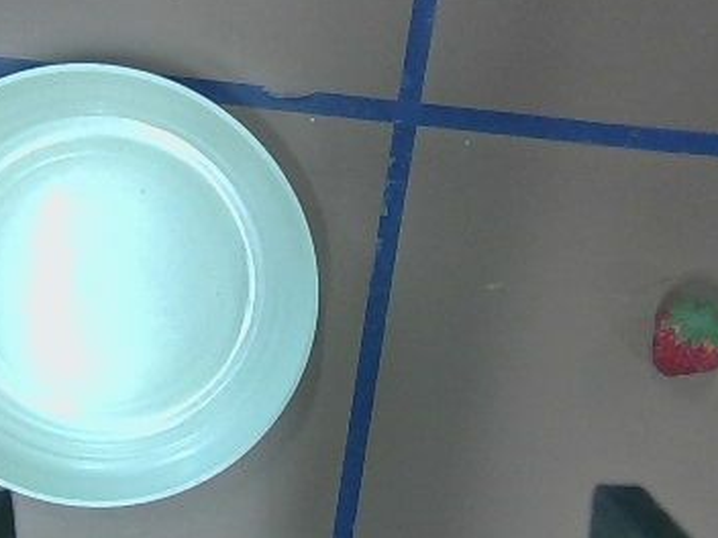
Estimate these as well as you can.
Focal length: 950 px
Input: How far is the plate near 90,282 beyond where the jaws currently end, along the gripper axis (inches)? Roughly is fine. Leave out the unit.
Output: 11
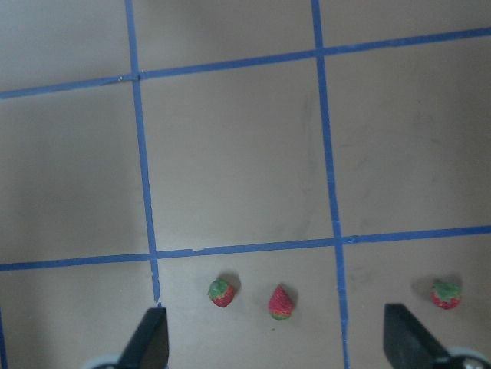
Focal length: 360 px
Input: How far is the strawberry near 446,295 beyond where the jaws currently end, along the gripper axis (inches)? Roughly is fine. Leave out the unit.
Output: 10
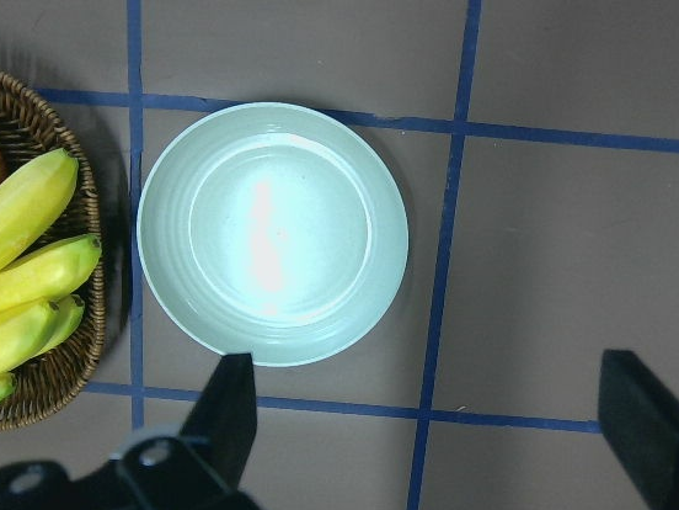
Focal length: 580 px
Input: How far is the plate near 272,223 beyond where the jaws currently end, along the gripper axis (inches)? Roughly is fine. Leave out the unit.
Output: 11
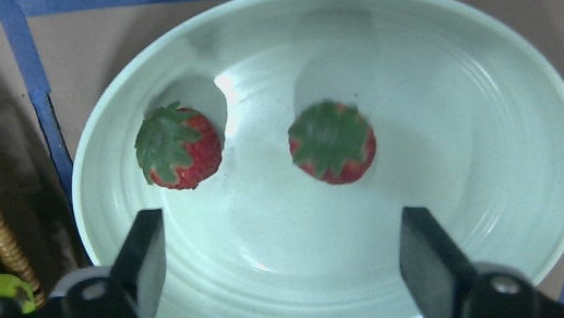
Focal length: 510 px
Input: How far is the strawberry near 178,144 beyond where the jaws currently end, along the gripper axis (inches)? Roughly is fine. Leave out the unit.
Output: 1
